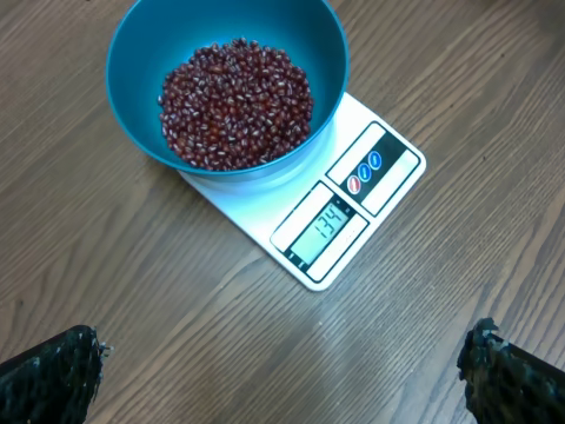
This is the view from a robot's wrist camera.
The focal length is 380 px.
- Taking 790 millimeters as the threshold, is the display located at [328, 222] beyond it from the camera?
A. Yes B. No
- B
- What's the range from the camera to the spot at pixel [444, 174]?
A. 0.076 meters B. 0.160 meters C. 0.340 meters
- C
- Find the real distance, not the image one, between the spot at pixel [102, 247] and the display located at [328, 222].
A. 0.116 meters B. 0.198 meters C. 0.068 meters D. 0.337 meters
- B
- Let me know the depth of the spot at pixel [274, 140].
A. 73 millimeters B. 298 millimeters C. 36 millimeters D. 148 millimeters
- B
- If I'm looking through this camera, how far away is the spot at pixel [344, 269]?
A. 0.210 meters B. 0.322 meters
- B
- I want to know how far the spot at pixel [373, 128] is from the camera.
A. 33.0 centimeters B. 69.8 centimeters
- A
